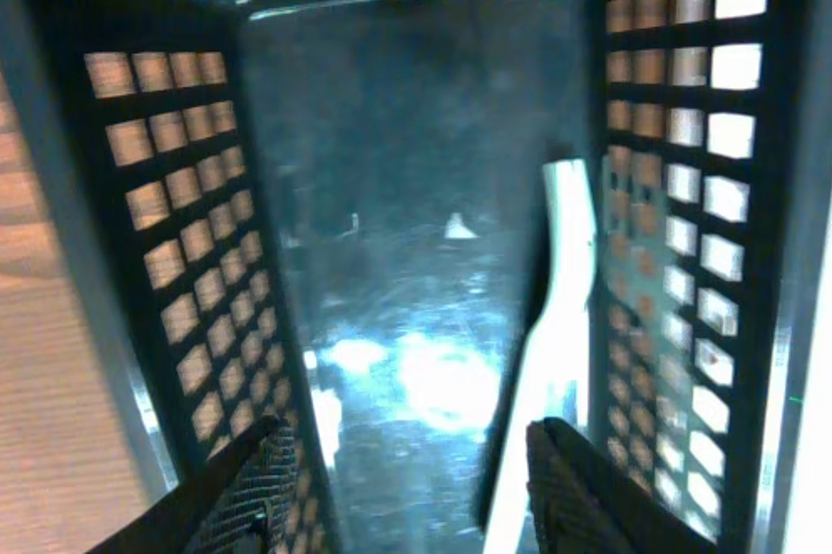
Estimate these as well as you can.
Lateral shift needed to align the end effector with the pale utensil at (558, 320), in cm?
right: 5.4
What distance is the pale utensil at (558, 320) from the camera at, in cm? Digits only.
18.5
